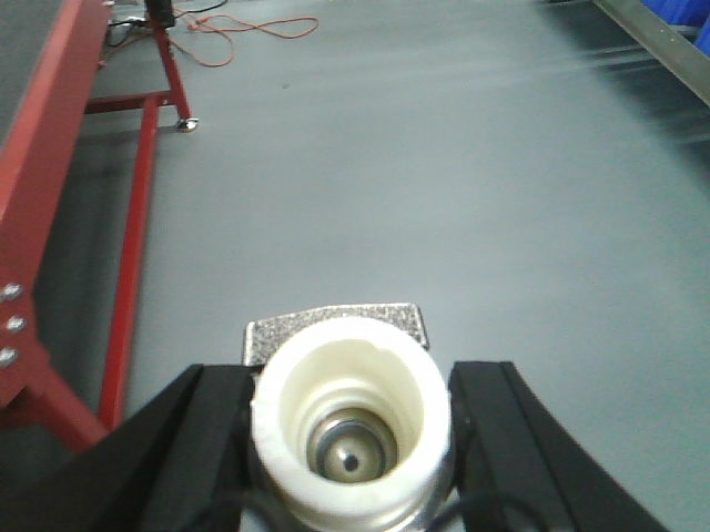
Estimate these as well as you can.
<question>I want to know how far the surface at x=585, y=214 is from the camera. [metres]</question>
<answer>1.65 metres</answer>
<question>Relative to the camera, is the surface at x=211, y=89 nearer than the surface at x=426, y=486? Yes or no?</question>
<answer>no</answer>
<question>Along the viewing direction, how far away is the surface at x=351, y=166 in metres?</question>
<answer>1.80 metres</answer>
